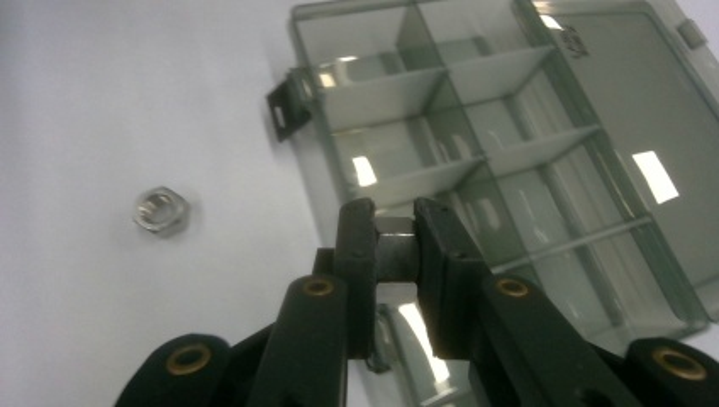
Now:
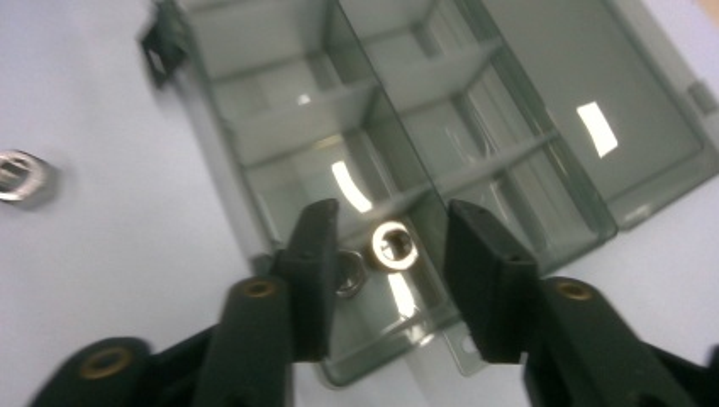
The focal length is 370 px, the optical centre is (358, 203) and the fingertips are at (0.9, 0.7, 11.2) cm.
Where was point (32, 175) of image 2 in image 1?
[170, 208]
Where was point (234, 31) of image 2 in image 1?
[354, 98]
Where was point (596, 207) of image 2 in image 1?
[683, 293]
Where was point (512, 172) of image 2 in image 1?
[593, 246]
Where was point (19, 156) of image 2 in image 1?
[163, 192]
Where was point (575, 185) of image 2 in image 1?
[664, 271]
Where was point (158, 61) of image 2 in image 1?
[281, 116]
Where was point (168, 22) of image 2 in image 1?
[299, 87]
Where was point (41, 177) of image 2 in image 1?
[177, 211]
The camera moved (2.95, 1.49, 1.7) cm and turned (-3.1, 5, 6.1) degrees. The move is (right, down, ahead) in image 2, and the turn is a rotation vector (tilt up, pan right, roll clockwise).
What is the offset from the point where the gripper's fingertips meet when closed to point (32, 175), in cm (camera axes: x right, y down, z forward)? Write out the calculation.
Match in image 1: (170, 208)
Lens distortion: small
Without the rotation = (170, 208) rotated by (3.1, -5, -6.1) degrees = (128, 210)
Shift in x = 128 - 32 = 96 px
Pixels from centre = 128 - 358 = -230 px
Depth = (focal length · move right - pixels from centre · move ahead) / shift = (370 · 2.95 - (-230) · 1.7) / 96 = (1091.5 - (-391)) / 96 = 1482.5 / 96 = 15.4 cm
Right of the camera = (x - centre x) · depth / focal length = (32 - 358) · 15.4 / 370 = -13.6 cm
Down from the camera = (y - centre y) · depth / focal length = (175 - 203) · 15.4 / 370 = -1.2 cm
From the fingertips = (right, down, depth) - fingertips = (-13.6, -1.2, 15.4) - (0.9, 0.7, 11.2) = (-14.5, -1.9, 4.2) cm
Is that point where the fingertips would close? no
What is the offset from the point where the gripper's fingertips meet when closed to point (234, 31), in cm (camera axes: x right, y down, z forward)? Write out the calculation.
Match in image 1: (354, 98)
Lens distortion: small
Without the rotation = (354, 98) rotated by (3.1, -5, -6.1) degrees = (309, 78)
Shift in x = 309 - 234 = 75 px
Pixels from centre = 309 - 358 = -49 px
Depth = (focal length · move right - pixels from centre · move ahead) / shift = (370 · 2.95 - (-49) · 1.7) / 75 = (1091.5 - (-83.3)) / 75 = 1174.8 / 75 = 15.7 cm
Right of the camera = (x - centre x) · depth / focal length = (234 - 358) · 15.7 / 370 = -5.3 cm
Down from the camera = (y - centre y) · depth / focal length = (31 - 203) · 15.7 / 370 = -7.3 cm
From the fingertips = (right, down, depth) - fingertips = (-5.3, -7.3, 15.7) - (0.9, 0.7, 11.2) = (-6.2, -8.0, 4.5) cm
Is that point where the fingertips would close? no
